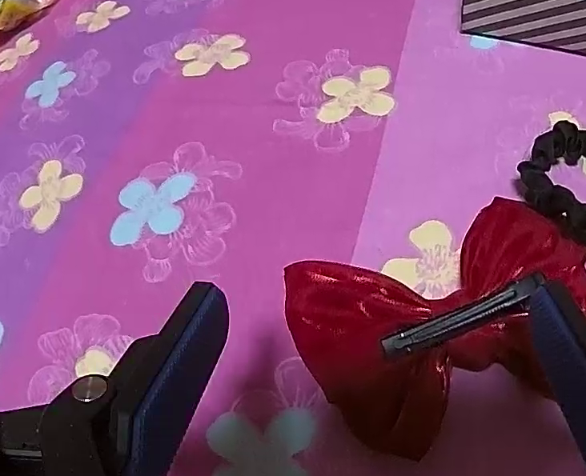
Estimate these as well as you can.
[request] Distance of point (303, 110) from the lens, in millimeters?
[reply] 223
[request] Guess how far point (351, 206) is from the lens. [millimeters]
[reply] 192
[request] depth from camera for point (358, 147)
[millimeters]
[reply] 207
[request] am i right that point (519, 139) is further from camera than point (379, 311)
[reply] yes
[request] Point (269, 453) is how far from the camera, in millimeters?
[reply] 149
